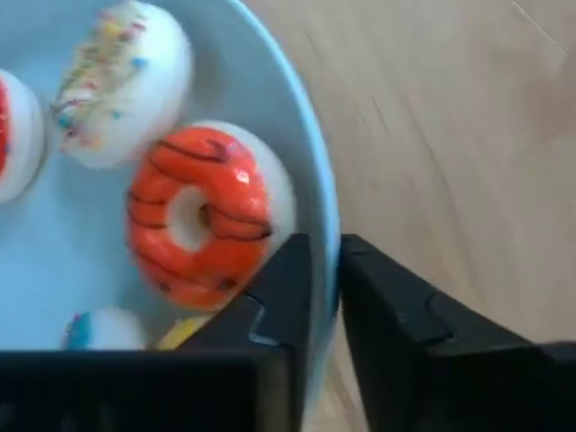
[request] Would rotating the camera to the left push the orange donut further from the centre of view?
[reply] no
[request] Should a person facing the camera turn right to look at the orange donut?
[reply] yes
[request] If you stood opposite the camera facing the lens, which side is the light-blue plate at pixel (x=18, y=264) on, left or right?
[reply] right
